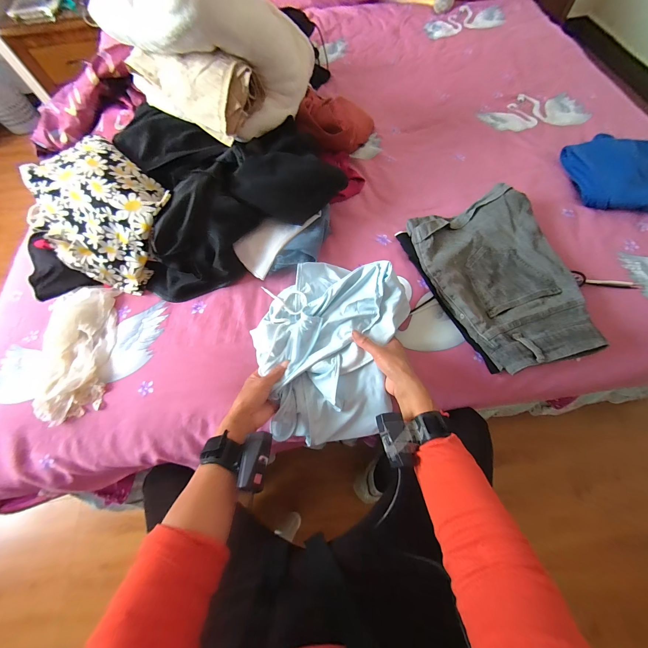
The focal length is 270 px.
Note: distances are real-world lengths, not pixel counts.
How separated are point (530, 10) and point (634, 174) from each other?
3.492 ft

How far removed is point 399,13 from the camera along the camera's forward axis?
1177 millimetres

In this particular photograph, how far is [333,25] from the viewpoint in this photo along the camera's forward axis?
115.4 cm

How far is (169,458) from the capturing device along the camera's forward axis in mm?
504

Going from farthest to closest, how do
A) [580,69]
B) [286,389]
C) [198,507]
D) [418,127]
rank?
[580,69], [418,127], [286,389], [198,507]

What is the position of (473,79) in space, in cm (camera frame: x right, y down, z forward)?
(50.0, -81.7, 91.7)

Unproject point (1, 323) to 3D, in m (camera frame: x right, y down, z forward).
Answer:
(-0.685, 0.000, 0.584)

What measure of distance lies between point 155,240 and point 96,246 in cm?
13.1

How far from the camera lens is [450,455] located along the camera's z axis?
0.343 meters

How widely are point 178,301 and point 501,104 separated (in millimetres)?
1097

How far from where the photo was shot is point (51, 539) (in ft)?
2.960

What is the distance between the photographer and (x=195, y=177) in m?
0.527

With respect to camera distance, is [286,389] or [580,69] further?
[580,69]

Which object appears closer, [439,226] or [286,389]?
[286,389]

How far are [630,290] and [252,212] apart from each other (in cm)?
75.3

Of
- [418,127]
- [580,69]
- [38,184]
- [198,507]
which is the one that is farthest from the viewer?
[580,69]

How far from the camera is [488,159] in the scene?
0.737 meters

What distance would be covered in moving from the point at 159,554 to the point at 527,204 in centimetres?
81.8

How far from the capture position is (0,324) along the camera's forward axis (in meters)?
0.588

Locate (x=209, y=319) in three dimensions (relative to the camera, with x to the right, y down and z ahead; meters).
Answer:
(-0.223, -0.009, 0.536)

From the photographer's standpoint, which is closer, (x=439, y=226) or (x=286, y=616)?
(x=286, y=616)

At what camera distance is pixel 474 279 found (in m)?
0.530

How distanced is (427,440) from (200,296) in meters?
0.482
